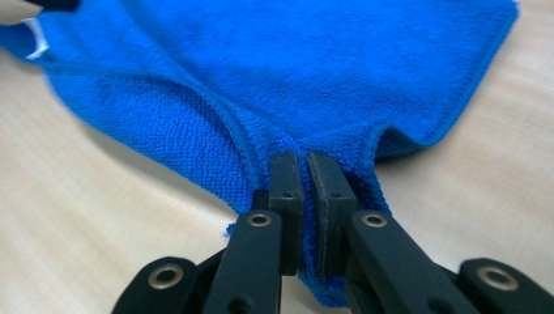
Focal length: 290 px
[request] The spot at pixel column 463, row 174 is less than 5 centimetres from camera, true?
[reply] No
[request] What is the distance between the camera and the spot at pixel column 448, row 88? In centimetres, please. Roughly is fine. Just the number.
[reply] 11
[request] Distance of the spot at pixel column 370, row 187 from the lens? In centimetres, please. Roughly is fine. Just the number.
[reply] 9
